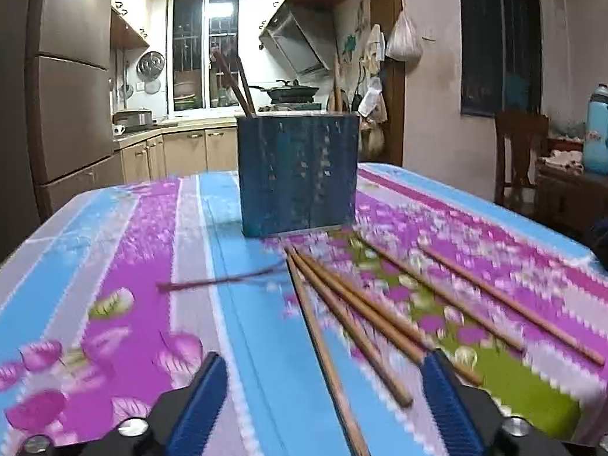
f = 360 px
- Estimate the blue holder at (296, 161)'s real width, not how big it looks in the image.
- 14 cm
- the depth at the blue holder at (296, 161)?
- 38 cm
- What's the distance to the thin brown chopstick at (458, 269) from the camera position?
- 33 cm
